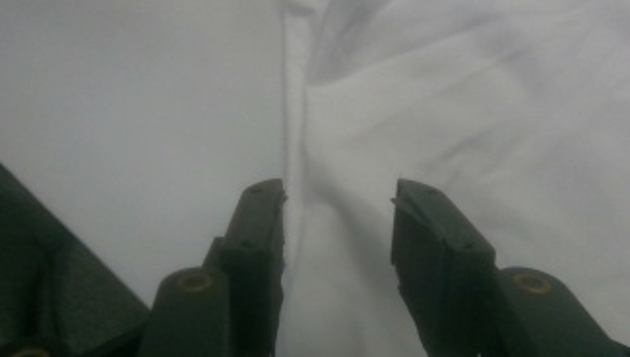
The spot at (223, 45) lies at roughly 154 mm from the camera.
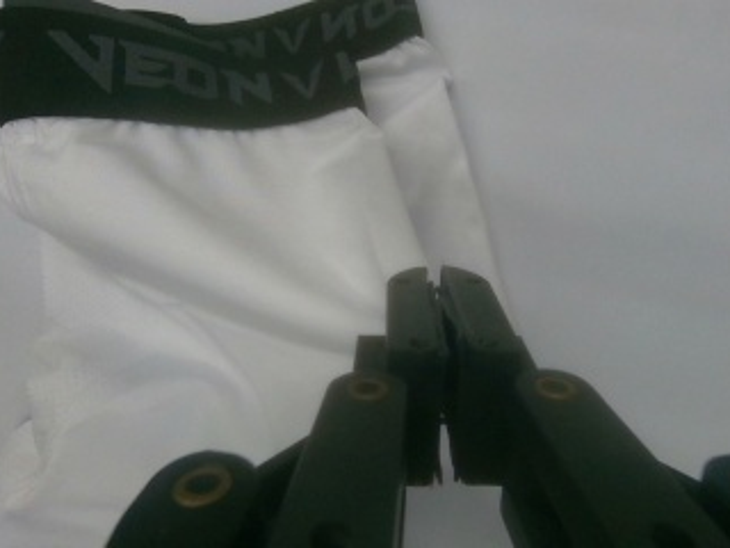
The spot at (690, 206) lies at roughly 176 mm from the camera.
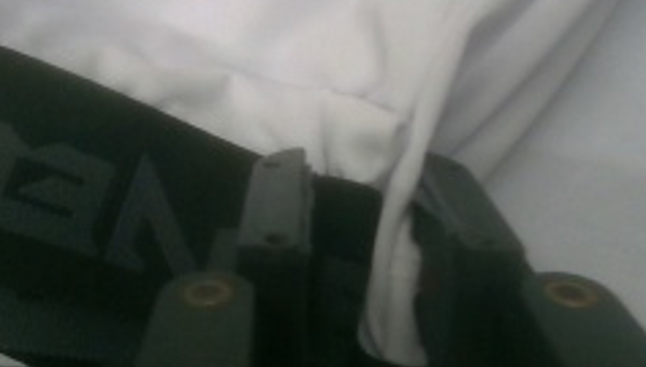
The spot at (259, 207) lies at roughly 81 mm from the camera.
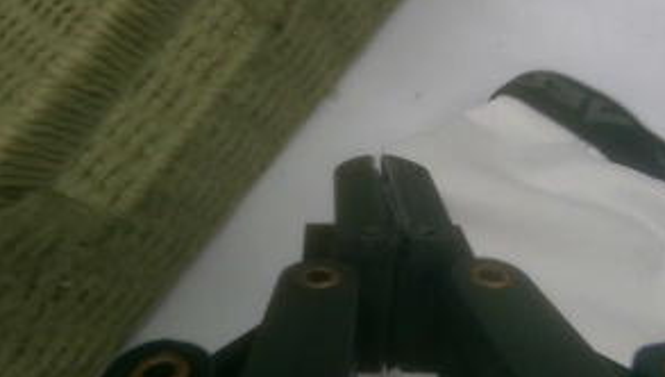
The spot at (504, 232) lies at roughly 202 mm from the camera.
